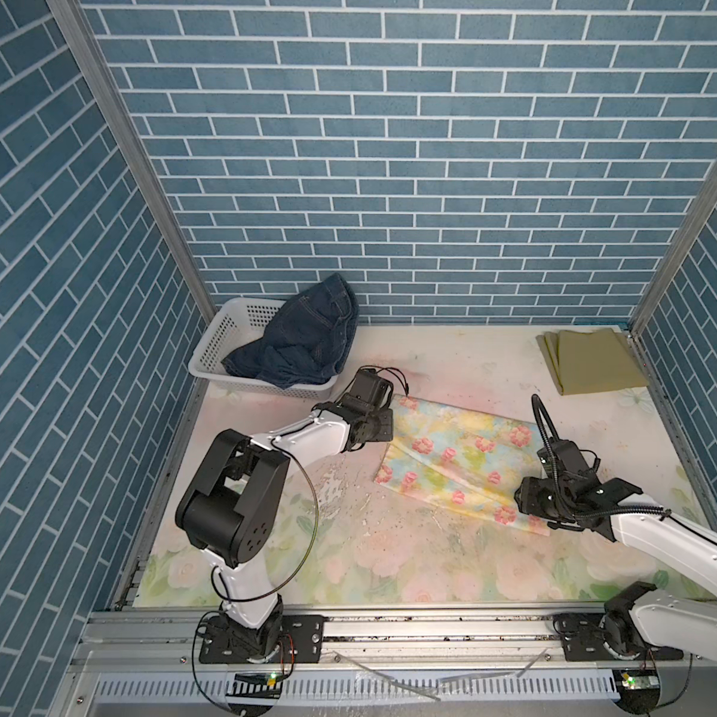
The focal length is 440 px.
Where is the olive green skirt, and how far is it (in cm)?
(603, 359), 113.2 cm
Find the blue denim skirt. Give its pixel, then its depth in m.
(312, 335), 1.165 m
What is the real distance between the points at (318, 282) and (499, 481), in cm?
67.3
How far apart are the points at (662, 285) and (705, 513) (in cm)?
56.7
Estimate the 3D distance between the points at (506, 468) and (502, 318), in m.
0.486
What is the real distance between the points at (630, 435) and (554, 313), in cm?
40.5
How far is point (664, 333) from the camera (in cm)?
116.9
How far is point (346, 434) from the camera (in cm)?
68.2
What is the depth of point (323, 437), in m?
0.629
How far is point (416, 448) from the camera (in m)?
0.969
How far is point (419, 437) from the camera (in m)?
0.995
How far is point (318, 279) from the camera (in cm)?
116.2
